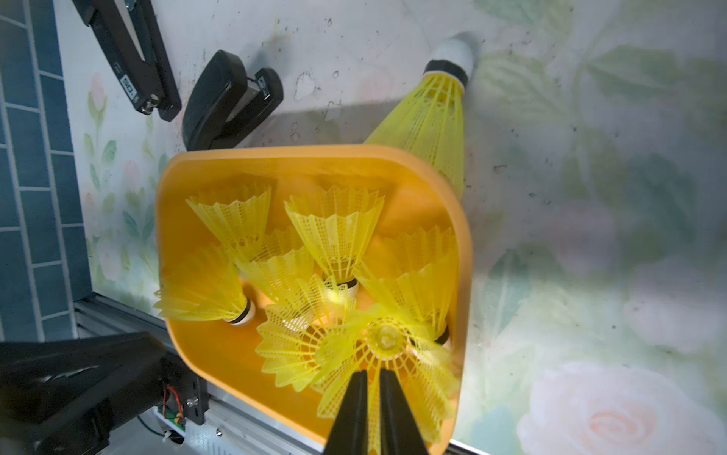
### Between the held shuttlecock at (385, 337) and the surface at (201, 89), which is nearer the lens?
The held shuttlecock at (385, 337).

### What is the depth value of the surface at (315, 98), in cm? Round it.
Roughly 21 centimetres.

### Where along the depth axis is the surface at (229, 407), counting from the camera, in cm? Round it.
Roughly 31 centimetres.

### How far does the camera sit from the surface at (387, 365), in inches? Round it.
Roughly 7 inches.

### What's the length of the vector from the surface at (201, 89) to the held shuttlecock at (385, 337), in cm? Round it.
Roughly 23 centimetres.

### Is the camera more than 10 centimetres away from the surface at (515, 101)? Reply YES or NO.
YES.

